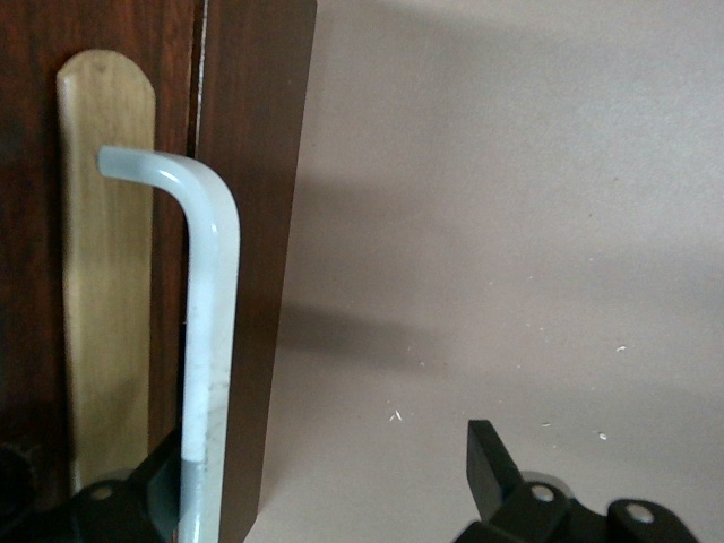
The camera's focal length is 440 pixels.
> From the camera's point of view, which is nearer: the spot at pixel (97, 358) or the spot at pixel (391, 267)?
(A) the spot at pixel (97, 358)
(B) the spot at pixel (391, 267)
(A)
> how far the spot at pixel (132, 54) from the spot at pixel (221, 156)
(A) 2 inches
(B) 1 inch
(A)
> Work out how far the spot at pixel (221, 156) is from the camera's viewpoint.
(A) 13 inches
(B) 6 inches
(B)
